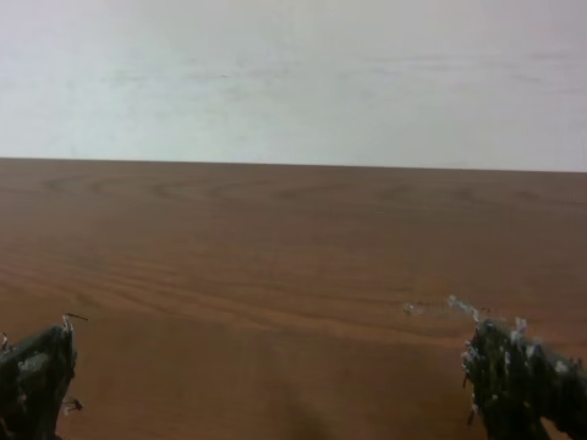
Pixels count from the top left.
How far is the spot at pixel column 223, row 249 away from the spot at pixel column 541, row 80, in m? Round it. Around 0.45 meters
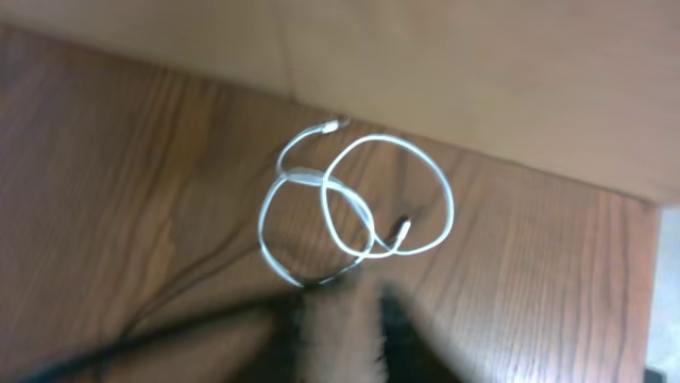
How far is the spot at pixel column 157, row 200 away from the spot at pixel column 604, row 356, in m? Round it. Around 0.44 meters
